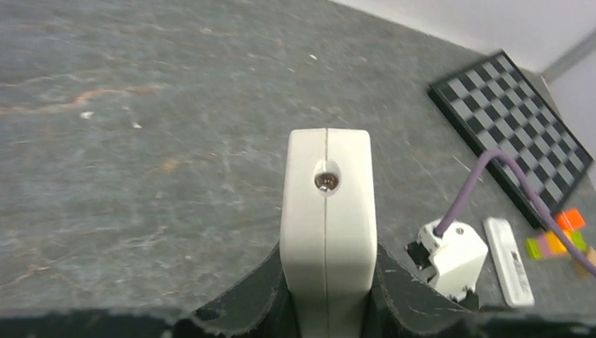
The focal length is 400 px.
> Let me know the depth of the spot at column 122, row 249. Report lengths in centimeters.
about 38.0 cm
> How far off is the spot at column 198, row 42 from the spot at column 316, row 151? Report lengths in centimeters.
about 49.4 cm
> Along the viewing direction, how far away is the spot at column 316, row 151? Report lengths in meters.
about 0.091 m
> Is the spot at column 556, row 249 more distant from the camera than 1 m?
no
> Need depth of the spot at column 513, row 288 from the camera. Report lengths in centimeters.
about 51.9 cm
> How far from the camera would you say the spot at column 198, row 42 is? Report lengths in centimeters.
about 53.8 cm
